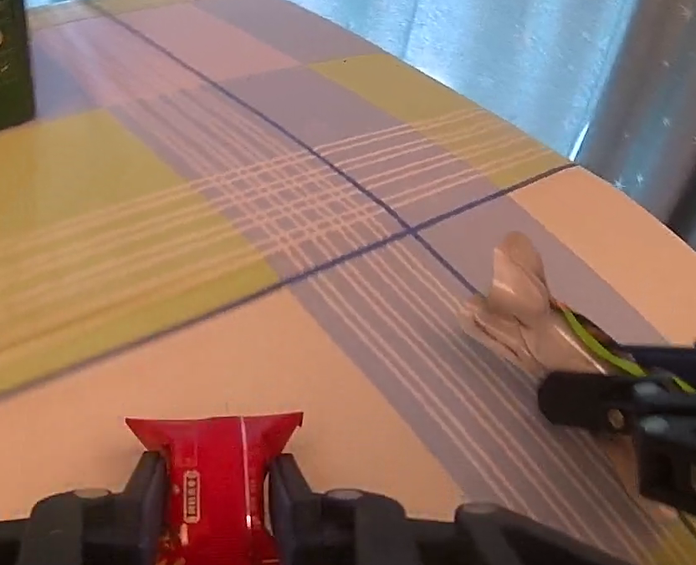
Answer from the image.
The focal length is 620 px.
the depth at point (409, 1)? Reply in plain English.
The estimated depth of point (409, 1) from the camera is 71.5 centimetres.

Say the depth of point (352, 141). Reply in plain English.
Point (352, 141) lies at roughly 35.0 centimetres from the camera.

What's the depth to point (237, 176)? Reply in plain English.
In this image, the depth of point (237, 176) is roughly 30.2 centimetres.

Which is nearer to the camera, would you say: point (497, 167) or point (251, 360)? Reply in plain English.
Of point (497, 167) and point (251, 360), the lower depth value goes to point (251, 360).

